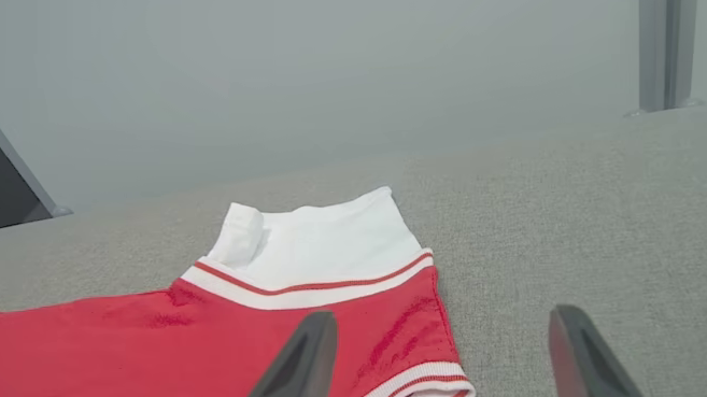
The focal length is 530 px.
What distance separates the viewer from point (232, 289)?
31.5cm

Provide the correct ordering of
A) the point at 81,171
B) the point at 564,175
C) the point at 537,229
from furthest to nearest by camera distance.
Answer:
the point at 81,171 → the point at 564,175 → the point at 537,229

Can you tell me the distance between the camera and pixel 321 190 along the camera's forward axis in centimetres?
42.0

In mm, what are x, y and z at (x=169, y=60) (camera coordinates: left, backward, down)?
(248, -806, -184)

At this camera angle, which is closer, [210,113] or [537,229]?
[537,229]

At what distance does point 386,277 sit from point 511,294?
0.066 meters

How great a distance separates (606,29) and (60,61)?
74.8 cm

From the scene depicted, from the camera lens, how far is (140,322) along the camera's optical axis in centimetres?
32.3

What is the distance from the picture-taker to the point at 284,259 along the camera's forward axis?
329 millimetres

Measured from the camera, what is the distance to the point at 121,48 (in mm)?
815

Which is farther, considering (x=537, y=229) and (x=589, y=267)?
(x=537, y=229)

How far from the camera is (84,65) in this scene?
0.843m

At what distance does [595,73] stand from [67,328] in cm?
63.0

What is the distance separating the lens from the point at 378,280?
0.279m

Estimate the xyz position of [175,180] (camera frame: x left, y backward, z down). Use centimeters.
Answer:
(28.1, -91.3, -2.4)

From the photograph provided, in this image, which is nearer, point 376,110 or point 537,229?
point 537,229

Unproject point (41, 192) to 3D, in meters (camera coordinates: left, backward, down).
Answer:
(0.526, -0.993, -0.005)

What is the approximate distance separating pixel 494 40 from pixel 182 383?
0.569 metres

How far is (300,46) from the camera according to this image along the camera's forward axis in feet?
2.454

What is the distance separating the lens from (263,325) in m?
0.281

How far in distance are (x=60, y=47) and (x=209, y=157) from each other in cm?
23.8

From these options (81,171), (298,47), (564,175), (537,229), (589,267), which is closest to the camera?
(589,267)

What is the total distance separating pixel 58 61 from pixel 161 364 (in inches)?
27.81
